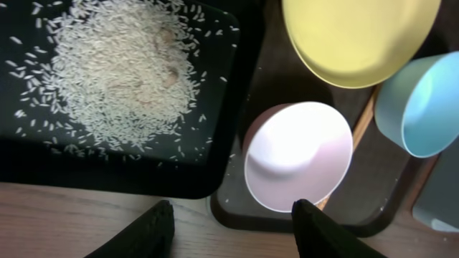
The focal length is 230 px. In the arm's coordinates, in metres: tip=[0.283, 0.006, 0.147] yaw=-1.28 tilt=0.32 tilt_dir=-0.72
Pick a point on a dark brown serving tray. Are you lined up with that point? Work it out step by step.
Dark brown serving tray: pixel (367, 197)
Where the gripper would land: (189, 120)
Error right in the image ≈ 0.253 m
Error up in the image ≈ -0.132 m
Image right, in the arm's axes = (cos(yaw), sin(yaw)) = (cos(-1.28), sin(-1.28)) = (0.287, -0.958)
Image up, in the arm's axes = (-sin(yaw), cos(yaw)) = (0.958, 0.287)
Move = error right · image right + error up · image up = 0.253 · (0.287, -0.958) + (-0.132) · (0.958, 0.287) = (-0.054, -0.280) m
Target = tip + move = (0.283, 0.006) + (-0.054, -0.280) = (0.229, -0.274) m
Distance to move = √((-0.054)² + (-0.280)²) = 0.285 m
Lined up (within 0.02 m)? 0.285 ≥ 0.02, so no
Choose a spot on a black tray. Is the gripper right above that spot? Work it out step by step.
Black tray: pixel (183, 178)
Where the gripper would land: (189, 120)
Error right in the image ≈ -0.010 m
Error up in the image ≈ -0.062 m
Image right, in the arm's axes = (cos(yaw), sin(yaw)) = (cos(-1.28), sin(-1.28)) = (0.287, -0.958)
Image up, in the arm's axes = (-sin(yaw), cos(yaw)) = (0.958, 0.287)
Move = error right · image right + error up · image up = -0.010 · (0.287, -0.958) + (-0.062) · (0.958, 0.287) = (-0.062, -0.008) m
Target = tip + move = (0.283, 0.006) + (-0.062, -0.008) = (0.221, -0.002) m
Distance to move = √((-0.062)² + (-0.008)²) = 0.063 m
Lined up (within 0.02 m)? 0.063 ≥ 0.02, so no
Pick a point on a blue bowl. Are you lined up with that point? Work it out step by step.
Blue bowl: pixel (417, 108)
Where the gripper would land: (189, 120)
Error right in the image ≈ 0.299 m
Error up in the image ≈ 0.000 m
Image right, in the arm's axes = (cos(yaw), sin(yaw)) = (cos(-1.28), sin(-1.28)) = (0.287, -0.958)
Image up, in the arm's axes = (-sin(yaw), cos(yaw)) = (0.958, 0.287)
Move = error right · image right + error up · image up = 0.299 · (0.287, -0.958) + 0.000 · (0.958, 0.287) = (0.086, -0.286) m
Target = tip + move = (0.283, 0.006) + (0.086, -0.286) = (0.369, -0.280) m
Distance to move = √(0.086² + (-0.286)²) = 0.299 m
Lined up (within 0.02 m)? 0.299 ≥ 0.02, so no
